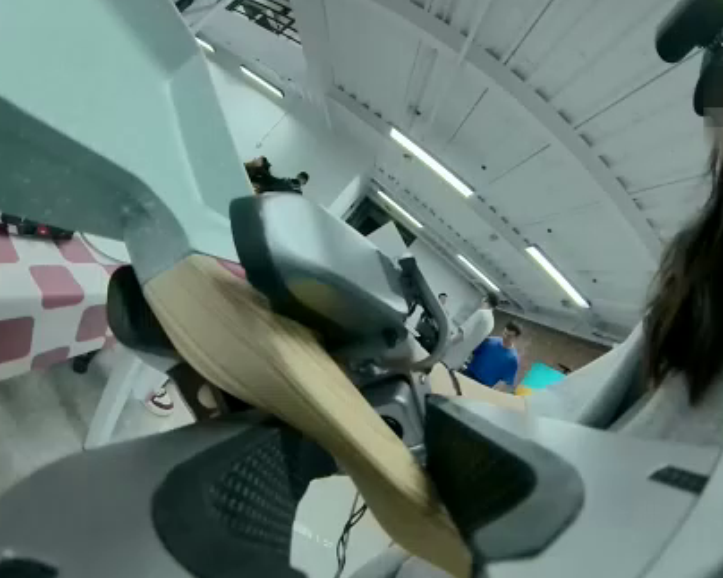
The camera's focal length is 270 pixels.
Looking at the point at (532, 74) and the point at (562, 149), what sits nearer the lens is the point at (532, 74).
Looking at the point at (392, 199) and the point at (519, 226), what sits nearer the lens is the point at (519, 226).
Looking at the point at (580, 68) and the point at (546, 169), what sits nearer the lens is the point at (580, 68).
Going straight from the point at (580, 68) to the point at (460, 265) covers 11 ft.
From the look of it, the point at (460, 265) is 14 ft from the camera.
